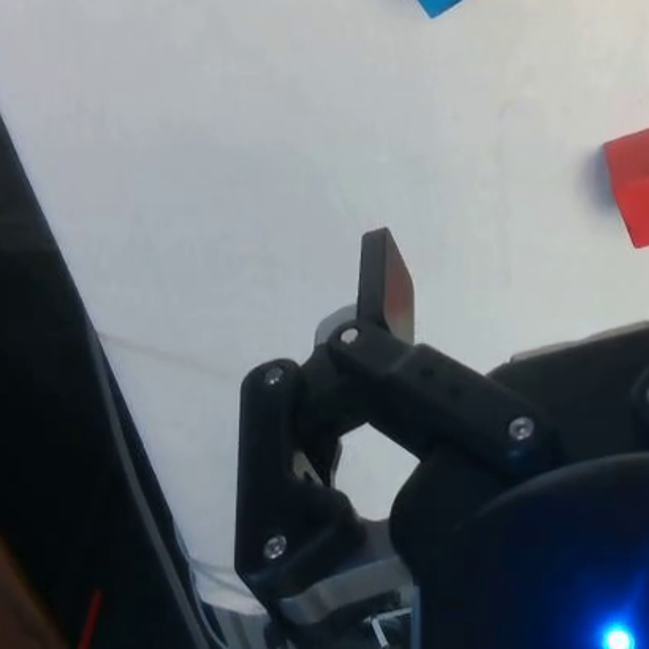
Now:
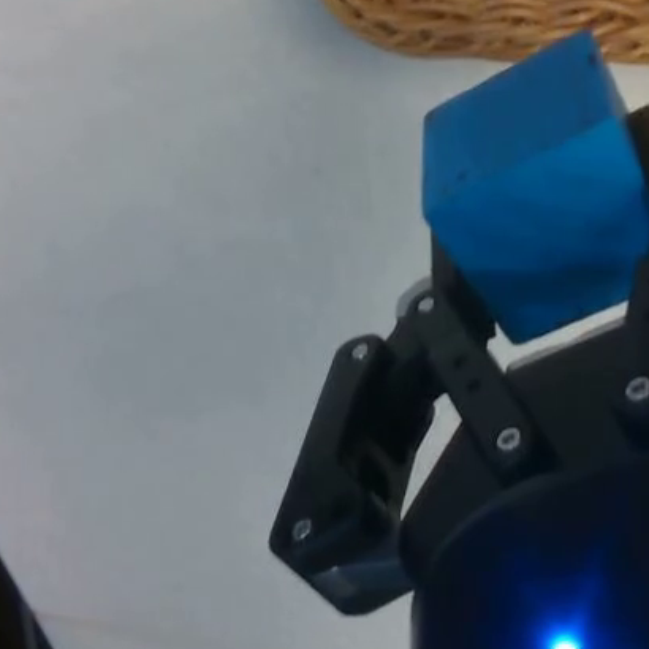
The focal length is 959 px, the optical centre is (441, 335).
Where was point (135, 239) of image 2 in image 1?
out of view
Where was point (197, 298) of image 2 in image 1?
out of view
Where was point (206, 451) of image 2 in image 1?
[251, 157]
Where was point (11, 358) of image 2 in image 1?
[85, 53]
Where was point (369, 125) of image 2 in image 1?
out of view
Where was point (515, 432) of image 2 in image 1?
moved
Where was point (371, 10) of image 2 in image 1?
out of view
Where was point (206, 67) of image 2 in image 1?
out of view
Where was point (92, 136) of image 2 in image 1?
out of view
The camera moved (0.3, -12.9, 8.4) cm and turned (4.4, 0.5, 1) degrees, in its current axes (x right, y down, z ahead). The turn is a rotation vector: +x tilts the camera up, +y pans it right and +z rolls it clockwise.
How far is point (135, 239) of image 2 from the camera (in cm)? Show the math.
Match in image 1: out of view, so can't triangulate
Estimated depth: about 44.7 cm
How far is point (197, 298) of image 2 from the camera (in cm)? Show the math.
Match in image 1: out of view, so can't triangulate
Estimated depth: about 46.9 cm
